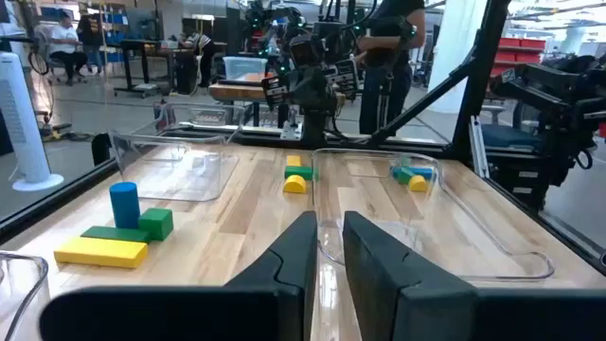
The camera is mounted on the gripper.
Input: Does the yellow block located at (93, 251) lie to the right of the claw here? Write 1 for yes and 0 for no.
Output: 0
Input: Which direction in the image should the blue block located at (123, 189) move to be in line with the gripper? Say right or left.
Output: right
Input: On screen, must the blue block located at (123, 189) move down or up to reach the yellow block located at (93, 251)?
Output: down
